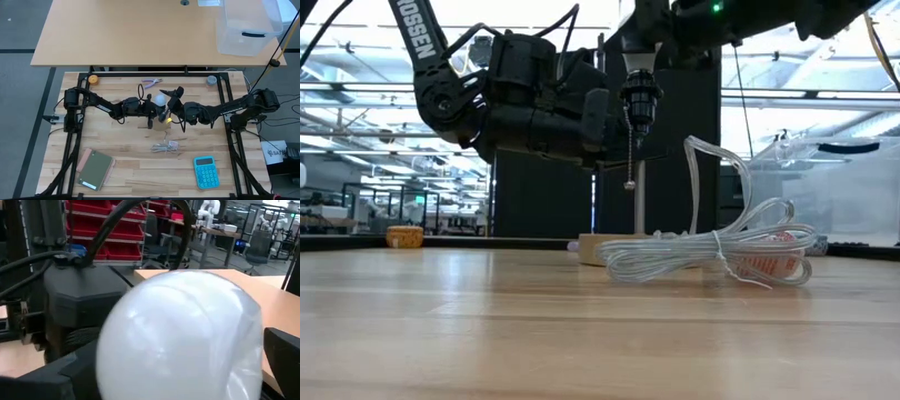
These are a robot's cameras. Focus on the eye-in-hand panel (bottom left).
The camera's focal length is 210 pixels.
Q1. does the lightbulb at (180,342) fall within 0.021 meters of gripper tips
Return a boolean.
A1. False

